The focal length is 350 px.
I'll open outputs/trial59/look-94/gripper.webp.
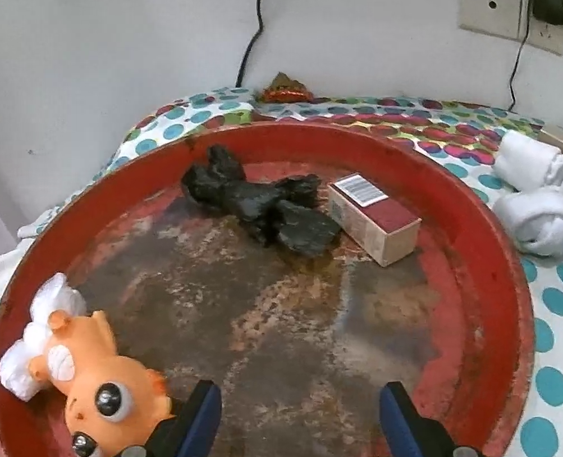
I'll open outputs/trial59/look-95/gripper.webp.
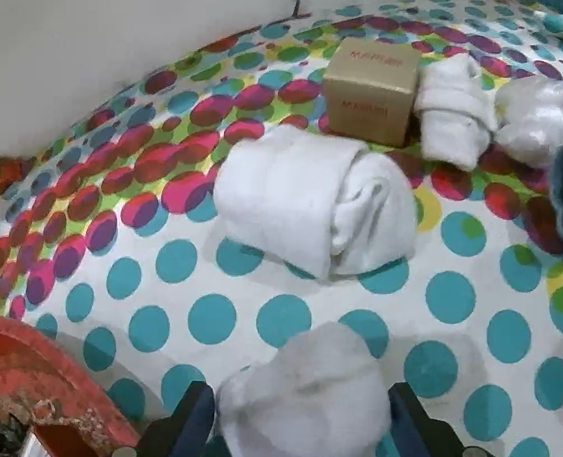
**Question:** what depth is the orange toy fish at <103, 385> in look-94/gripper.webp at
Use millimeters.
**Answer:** 115 mm.

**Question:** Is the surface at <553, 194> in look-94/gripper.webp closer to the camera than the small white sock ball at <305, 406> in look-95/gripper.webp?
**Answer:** No.

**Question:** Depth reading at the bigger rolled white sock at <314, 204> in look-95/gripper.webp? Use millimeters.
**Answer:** 121 mm.

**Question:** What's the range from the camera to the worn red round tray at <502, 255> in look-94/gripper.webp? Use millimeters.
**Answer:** 157 mm.

